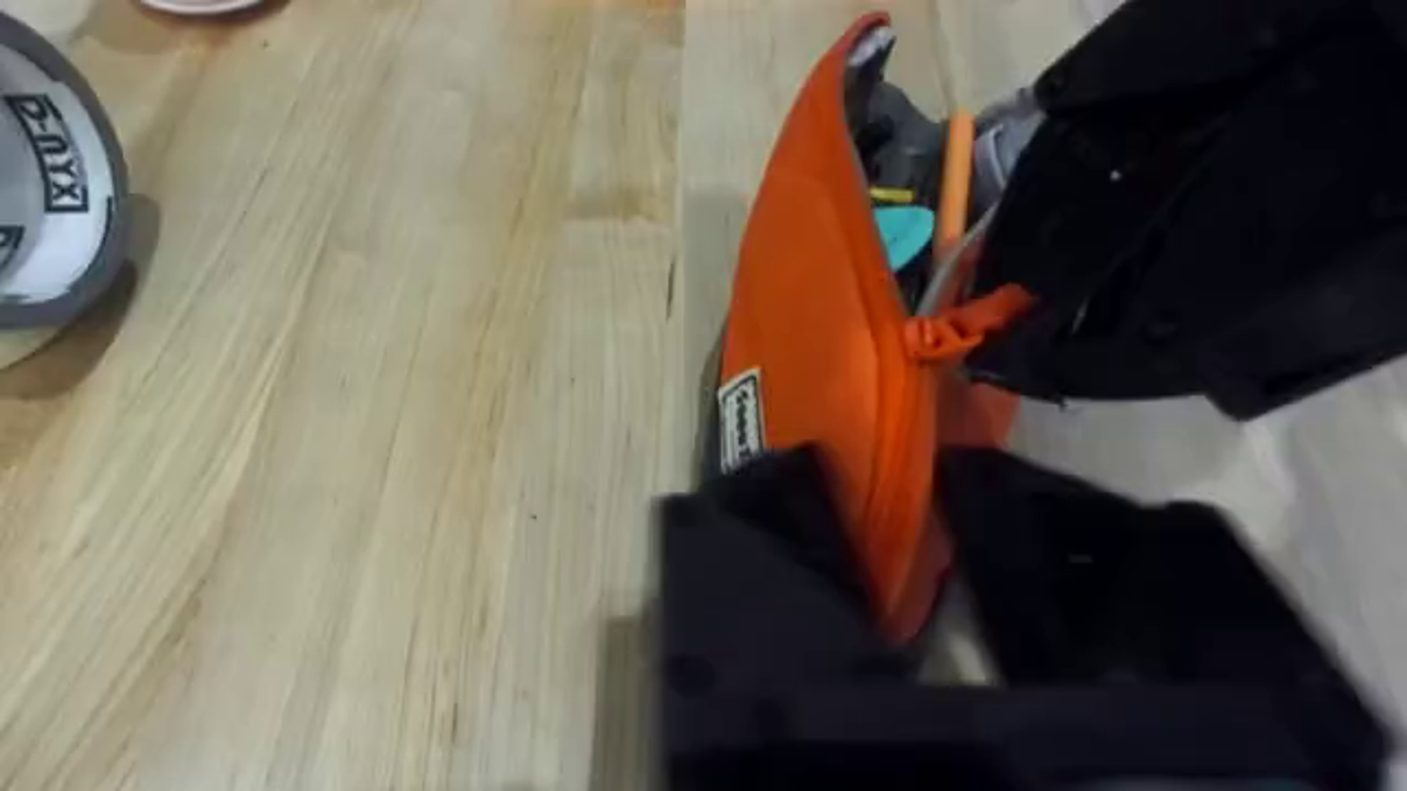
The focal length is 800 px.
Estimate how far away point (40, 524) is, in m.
0.25
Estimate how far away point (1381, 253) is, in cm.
12.3
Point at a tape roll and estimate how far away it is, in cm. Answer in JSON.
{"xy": [60, 152], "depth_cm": 27.2}
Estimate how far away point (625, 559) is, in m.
0.26
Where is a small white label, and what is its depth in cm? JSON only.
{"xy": [739, 394], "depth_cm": 23.5}
